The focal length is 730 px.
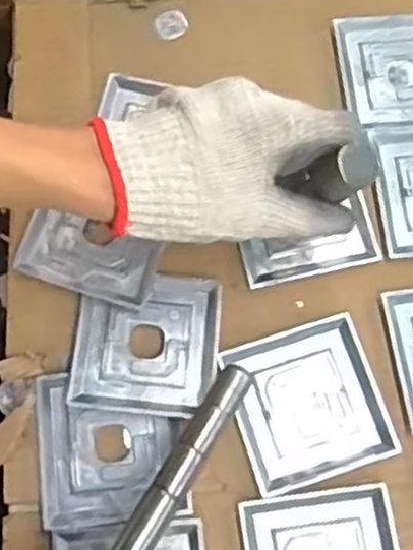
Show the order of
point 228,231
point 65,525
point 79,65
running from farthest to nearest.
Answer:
point 79,65 → point 65,525 → point 228,231

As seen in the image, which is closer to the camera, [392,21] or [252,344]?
[252,344]

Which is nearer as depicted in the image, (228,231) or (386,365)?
(228,231)

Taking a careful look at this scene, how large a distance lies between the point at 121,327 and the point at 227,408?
0.091m

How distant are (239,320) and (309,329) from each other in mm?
45

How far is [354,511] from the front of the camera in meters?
0.462

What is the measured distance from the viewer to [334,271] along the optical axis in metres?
0.490

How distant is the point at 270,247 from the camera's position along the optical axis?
19.49 inches

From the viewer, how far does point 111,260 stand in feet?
1.568

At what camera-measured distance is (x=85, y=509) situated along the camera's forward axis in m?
0.451

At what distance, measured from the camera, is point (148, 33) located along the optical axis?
0.524 metres

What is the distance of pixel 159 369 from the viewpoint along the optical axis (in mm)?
466

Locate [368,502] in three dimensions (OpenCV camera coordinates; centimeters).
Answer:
(9.7, 13.6, 46.4)

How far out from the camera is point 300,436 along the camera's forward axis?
470 millimetres

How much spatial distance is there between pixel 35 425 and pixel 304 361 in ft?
0.571

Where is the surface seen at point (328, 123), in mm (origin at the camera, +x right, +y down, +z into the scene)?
(65, -82, 391)

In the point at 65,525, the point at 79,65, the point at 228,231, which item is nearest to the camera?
the point at 228,231

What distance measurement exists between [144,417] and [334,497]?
0.406 ft

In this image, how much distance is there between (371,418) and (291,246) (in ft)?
0.391

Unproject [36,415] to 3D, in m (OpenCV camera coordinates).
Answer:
(-0.107, 0.087, 0.463)

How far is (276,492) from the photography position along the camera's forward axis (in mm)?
462

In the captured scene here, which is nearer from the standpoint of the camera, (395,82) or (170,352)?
(170,352)

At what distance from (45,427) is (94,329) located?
67 millimetres
